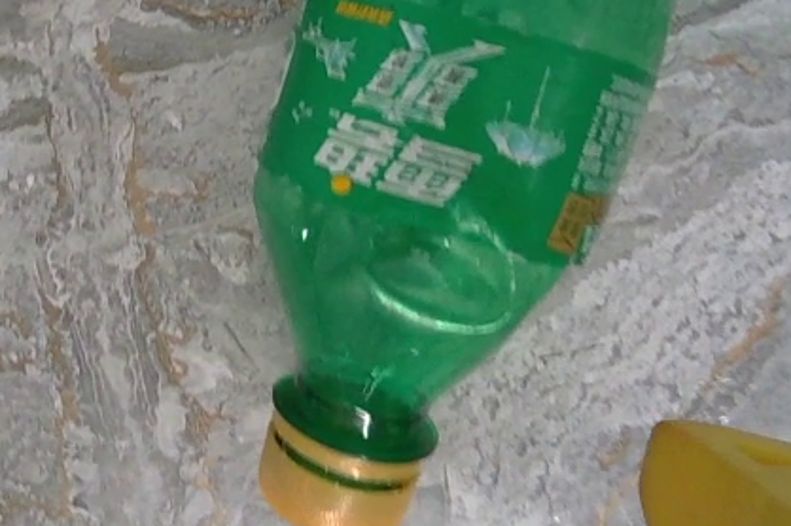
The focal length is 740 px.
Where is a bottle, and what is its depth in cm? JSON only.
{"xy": [481, 36], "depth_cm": 10.1}
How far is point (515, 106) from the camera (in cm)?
10.2
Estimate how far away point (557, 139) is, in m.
0.10
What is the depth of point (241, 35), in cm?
16.5
